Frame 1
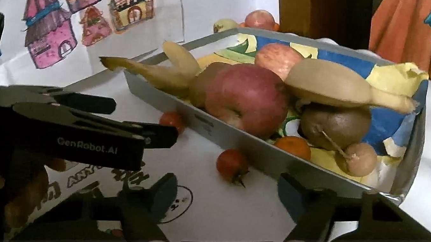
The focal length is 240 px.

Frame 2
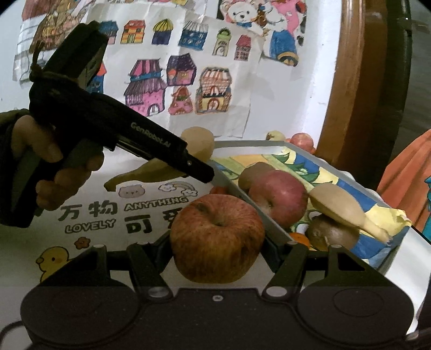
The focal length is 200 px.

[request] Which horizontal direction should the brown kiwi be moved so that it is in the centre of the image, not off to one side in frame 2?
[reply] left
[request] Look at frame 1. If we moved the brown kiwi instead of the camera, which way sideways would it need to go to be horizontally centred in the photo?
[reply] left
